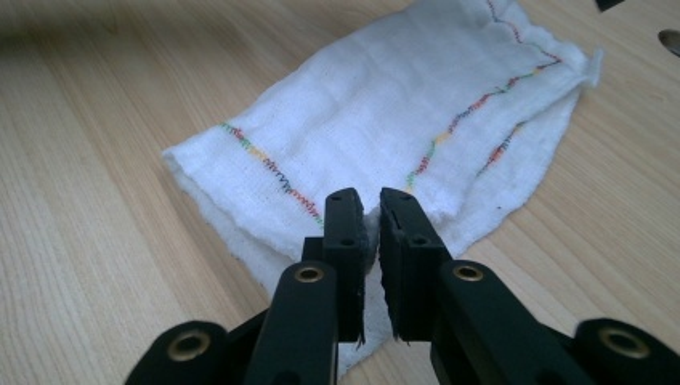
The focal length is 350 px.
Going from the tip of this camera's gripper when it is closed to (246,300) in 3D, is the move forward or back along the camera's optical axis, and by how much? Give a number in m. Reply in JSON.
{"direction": "forward", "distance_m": 0.032}

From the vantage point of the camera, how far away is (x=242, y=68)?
0.715 ft

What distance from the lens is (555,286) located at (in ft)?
0.546

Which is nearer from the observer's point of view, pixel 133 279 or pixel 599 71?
pixel 133 279

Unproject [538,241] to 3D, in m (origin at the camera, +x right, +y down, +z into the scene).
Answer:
(0.102, 0.025, 0.178)

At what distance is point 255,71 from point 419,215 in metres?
0.170

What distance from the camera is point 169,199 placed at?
164 mm

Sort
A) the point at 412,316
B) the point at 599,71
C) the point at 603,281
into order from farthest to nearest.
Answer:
the point at 599,71 > the point at 603,281 > the point at 412,316

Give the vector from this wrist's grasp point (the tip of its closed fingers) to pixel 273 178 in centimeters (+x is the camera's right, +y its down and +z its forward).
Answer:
(-3.9, -1.3, 4.8)

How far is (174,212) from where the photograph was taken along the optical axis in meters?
0.162

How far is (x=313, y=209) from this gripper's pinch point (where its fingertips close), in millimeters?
47

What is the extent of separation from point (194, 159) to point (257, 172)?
3.1cm

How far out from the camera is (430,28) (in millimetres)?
240

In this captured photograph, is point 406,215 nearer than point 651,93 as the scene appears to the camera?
Yes

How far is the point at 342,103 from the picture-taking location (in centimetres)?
19.1

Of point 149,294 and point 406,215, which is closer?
point 406,215

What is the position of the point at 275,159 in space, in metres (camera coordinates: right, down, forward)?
(-0.030, -0.015, 0.165)

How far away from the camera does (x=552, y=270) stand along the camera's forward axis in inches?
6.72

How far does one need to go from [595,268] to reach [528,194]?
0.157ft

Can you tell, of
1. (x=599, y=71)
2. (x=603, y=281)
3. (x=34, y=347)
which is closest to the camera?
(x=34, y=347)

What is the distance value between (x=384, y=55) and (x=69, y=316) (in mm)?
205

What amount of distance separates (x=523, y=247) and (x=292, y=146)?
4.98 inches

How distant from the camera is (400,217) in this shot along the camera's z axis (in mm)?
88

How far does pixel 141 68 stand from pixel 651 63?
381 mm

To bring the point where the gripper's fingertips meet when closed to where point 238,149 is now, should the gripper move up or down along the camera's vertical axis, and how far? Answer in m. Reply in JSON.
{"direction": "up", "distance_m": 0.027}

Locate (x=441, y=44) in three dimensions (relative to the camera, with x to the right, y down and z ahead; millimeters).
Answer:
(69, -100, 235)

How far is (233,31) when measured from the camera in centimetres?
23.6
